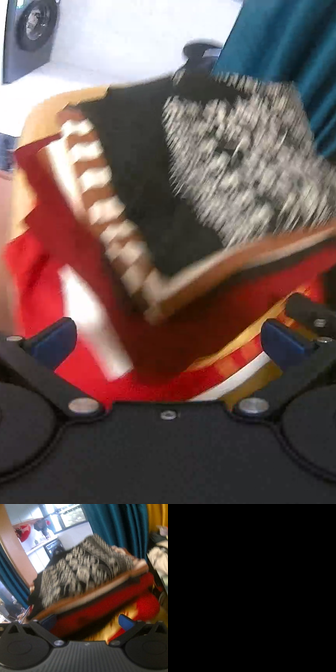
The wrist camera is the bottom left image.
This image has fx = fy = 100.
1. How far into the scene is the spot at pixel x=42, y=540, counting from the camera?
about 1987mm
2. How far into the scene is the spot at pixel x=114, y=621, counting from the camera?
about 228mm
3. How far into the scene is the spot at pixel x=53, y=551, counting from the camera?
about 2005mm
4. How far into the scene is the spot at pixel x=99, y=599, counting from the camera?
about 189mm
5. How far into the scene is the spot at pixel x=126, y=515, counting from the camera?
about 333mm
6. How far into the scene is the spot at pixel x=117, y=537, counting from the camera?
about 423mm
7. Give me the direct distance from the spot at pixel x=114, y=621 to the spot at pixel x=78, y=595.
about 122mm
